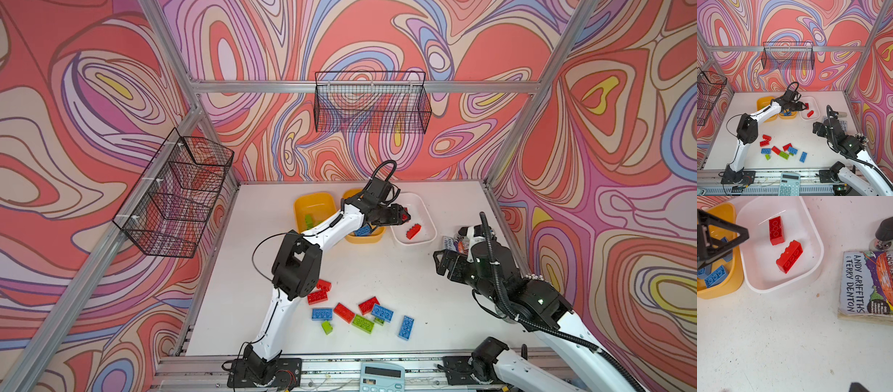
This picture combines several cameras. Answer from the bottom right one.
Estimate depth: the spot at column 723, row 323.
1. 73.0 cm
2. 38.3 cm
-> 2. 38.3 cm
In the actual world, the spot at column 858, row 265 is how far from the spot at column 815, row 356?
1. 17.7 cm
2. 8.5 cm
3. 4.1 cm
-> 1. 17.7 cm
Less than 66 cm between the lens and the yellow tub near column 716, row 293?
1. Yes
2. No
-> 1. Yes
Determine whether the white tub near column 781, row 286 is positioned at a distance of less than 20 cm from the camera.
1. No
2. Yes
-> 1. No
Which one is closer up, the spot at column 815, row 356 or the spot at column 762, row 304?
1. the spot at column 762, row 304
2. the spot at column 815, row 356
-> 2. the spot at column 815, row 356
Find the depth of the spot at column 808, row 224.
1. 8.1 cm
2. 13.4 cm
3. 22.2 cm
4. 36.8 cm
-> 4. 36.8 cm
